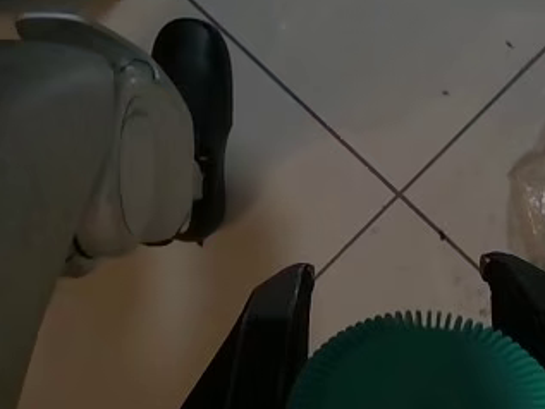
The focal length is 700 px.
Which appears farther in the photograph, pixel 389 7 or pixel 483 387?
pixel 389 7

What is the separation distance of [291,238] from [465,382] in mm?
580

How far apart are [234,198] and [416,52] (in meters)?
0.211

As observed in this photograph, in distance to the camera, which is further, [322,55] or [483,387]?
[322,55]

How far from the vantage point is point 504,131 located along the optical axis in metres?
0.585

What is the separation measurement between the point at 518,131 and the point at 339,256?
0.198 metres

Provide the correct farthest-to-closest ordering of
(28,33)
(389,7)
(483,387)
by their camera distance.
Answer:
(389,7) → (28,33) → (483,387)

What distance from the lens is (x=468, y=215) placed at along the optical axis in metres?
0.611

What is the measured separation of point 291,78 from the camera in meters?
0.608

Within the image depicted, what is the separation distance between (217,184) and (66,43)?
0.335m

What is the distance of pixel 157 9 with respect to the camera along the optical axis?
600 millimetres

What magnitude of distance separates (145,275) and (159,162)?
14.45 inches

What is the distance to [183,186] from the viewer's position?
0.406 metres

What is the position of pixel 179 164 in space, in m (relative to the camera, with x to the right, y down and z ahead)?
(-0.049, -0.022, 0.377)

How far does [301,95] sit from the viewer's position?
611mm

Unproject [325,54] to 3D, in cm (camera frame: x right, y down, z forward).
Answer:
(4.7, -13.1, 59.7)

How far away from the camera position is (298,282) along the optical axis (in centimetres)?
10.1

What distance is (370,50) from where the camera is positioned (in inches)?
23.25

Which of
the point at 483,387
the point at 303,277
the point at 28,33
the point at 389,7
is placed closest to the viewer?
the point at 483,387

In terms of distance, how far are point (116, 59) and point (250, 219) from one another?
1.210 ft

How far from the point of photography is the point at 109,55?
29.3cm

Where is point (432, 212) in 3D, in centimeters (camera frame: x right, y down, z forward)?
(14.5, 0.7, 62.0)
